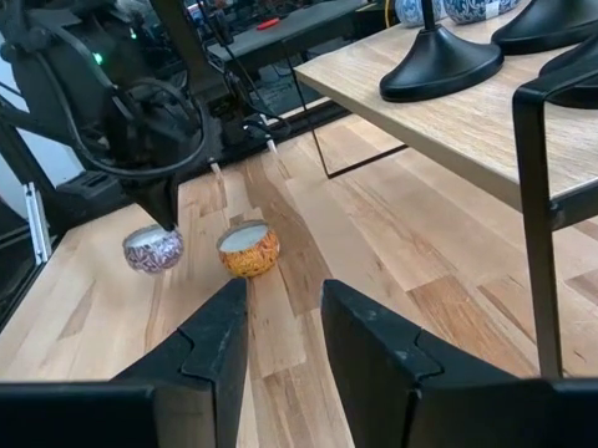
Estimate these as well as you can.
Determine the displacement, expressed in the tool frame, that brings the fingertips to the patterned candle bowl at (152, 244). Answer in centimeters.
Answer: left by 11.8 cm, then down by 11.2 cm, then forward by 29.6 cm
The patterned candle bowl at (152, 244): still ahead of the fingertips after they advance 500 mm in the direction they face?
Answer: no
